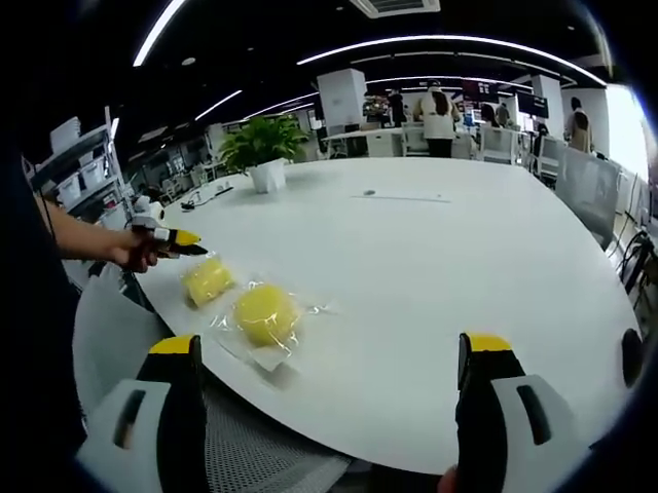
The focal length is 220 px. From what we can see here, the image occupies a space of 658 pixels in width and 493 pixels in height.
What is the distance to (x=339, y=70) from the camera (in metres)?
4.255

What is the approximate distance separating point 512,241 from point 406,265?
237mm

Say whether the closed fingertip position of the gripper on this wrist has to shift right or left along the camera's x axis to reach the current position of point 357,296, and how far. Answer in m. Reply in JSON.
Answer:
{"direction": "right", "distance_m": 0.026}

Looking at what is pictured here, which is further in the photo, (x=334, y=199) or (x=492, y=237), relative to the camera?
(x=334, y=199)

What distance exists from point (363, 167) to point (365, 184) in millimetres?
262

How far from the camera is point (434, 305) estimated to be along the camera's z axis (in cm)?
25.2

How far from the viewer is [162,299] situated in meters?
0.357

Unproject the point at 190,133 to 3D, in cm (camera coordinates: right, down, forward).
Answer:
(-419.5, -328.5, 489.8)

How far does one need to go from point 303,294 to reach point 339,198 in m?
0.387

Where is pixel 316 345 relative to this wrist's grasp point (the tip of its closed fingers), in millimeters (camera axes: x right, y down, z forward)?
(-28, 68, 110)

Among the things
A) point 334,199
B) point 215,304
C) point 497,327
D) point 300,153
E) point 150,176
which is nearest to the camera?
point 497,327

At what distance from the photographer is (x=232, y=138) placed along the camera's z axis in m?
0.728

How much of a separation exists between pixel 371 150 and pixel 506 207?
286.5cm

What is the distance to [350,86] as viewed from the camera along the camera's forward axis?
4442 millimetres

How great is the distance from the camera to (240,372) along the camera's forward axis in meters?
0.213

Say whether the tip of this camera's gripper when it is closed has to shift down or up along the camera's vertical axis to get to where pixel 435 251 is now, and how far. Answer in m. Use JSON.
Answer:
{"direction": "up", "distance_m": 0.040}

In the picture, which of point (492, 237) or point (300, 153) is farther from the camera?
point (300, 153)

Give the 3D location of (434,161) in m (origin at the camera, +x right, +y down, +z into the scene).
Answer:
(0.490, -0.380, 0.889)

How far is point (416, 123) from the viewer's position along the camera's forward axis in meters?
2.493

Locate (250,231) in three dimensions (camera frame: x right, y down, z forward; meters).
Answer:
(-0.218, -0.029, 0.563)

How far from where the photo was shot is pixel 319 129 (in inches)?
216.10

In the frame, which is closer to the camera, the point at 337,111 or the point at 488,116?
the point at 488,116

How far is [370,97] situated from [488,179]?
385.6cm

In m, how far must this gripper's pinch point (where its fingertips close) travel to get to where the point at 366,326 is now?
0.136

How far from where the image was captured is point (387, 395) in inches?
6.61

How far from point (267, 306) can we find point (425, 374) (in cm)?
19.9

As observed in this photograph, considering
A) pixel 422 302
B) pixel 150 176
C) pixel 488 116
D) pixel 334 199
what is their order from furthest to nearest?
pixel 150 176 > pixel 488 116 > pixel 334 199 > pixel 422 302
